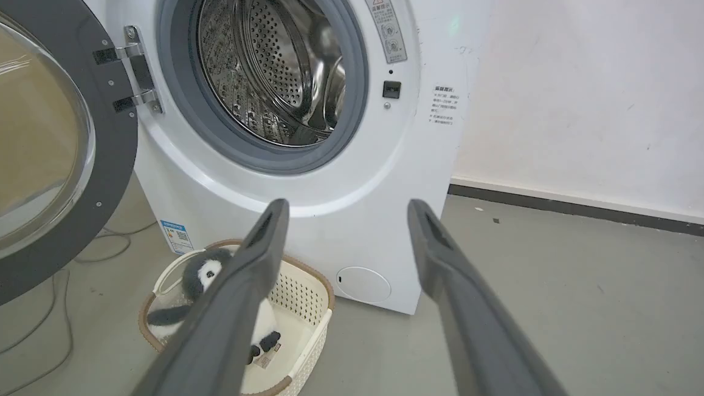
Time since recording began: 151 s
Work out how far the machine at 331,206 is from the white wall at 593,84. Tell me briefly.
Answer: That's roughly 0.734 meters.
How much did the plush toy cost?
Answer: The photo doesn't show what the plush toy cost, so I can't tell.
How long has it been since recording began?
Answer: It has been 151 s since recording began.
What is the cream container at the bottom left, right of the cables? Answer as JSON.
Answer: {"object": "laundry basket"}
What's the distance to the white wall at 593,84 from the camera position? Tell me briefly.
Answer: I'd say 0.733 meters.
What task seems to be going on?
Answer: Loading or unloading laundry
